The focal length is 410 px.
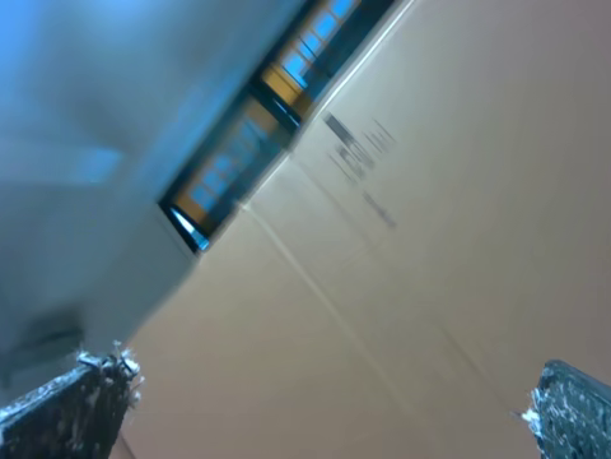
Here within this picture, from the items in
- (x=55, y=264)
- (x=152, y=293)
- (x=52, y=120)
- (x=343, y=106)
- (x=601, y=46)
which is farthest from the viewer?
(x=152, y=293)

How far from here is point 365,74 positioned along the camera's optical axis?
2.315 feet

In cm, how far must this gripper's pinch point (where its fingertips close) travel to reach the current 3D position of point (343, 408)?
73.1

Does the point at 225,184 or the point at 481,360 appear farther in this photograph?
the point at 225,184

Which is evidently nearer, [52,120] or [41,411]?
[41,411]

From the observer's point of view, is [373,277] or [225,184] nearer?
[373,277]

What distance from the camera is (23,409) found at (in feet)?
0.230

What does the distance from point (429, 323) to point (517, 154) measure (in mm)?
301

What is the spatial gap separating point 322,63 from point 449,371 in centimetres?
179.0

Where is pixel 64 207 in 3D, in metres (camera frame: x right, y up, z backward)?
(-1.093, 0.102, -1.960)

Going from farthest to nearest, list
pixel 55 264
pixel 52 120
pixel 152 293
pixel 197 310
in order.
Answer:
1. pixel 152 293
2. pixel 55 264
3. pixel 52 120
4. pixel 197 310

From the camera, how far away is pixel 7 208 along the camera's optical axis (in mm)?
1775

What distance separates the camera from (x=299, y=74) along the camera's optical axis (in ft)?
7.000

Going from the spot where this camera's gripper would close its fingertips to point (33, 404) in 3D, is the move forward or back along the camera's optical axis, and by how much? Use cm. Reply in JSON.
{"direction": "back", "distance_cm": 2.2}

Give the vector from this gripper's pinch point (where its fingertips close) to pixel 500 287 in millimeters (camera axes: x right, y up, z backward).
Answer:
(296, -55, -522)

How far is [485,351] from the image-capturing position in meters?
0.630

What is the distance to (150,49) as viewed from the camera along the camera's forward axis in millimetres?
1666

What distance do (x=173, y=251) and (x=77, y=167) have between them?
683 mm

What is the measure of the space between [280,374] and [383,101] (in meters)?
0.551

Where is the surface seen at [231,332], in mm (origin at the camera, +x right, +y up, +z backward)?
(-153, -213, -875)

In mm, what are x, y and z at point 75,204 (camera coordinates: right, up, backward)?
(-1062, 116, -1998)

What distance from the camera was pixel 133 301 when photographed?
97.61 inches

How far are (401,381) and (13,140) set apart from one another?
1.629 metres

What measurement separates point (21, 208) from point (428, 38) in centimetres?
182.8

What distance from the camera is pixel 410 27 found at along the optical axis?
66.7cm

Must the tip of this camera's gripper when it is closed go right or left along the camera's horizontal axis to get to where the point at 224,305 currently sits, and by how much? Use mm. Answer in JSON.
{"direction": "left", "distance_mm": 173}

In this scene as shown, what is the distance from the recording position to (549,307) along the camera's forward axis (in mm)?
582
